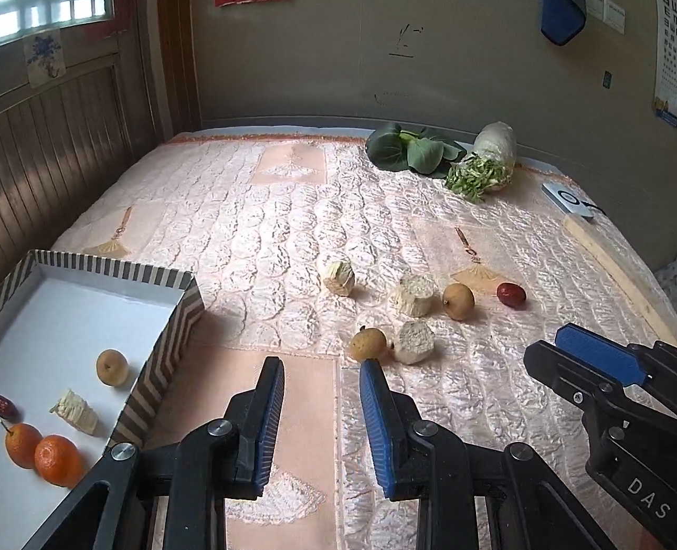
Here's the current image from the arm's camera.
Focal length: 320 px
The brown round fruit located at (111, 367) sits 16.4 cm from the camera.
The pale chunk located at (77, 413) sits 13.4 cm from the camera.
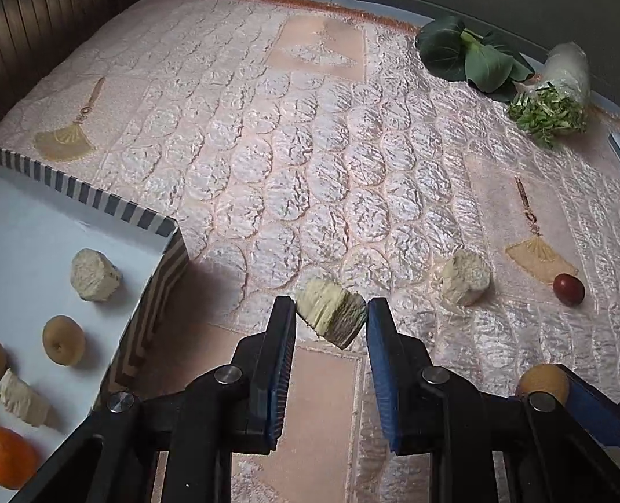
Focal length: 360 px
The spot at pixel (516, 239) sits 23.7 cm from the camera.
The pale wedge located at (332, 321) sits 11.6 cm from the camera.
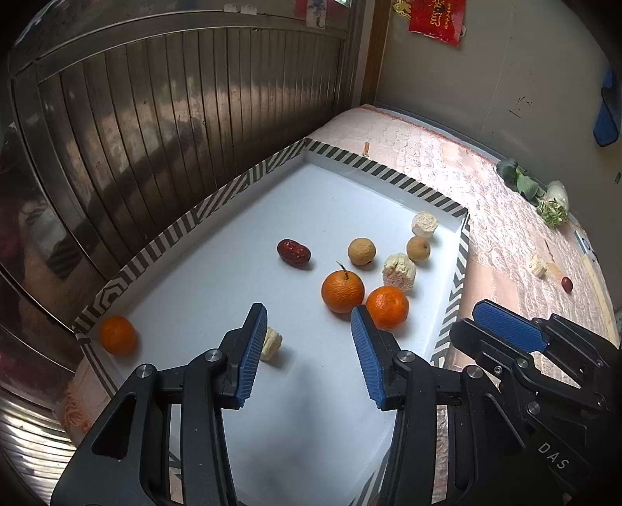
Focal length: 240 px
The red date located at (294, 251) sits 19.3 cm from the camera.
The metal slatted wall located at (155, 116) sits 17.3 cm from the camera.
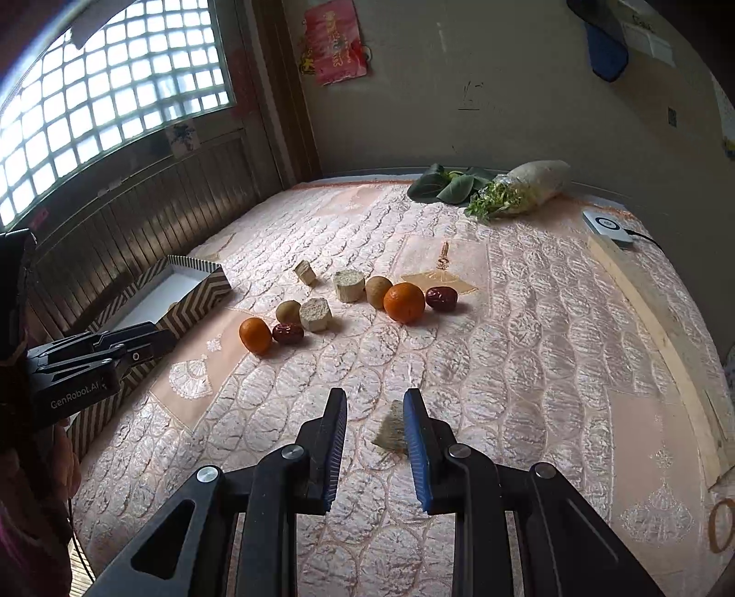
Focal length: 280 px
The beige chunk located at (391, 432) sits 14.3 cm from the camera.
The spot at pixel (487, 432) sits 15.2 cm from the camera.
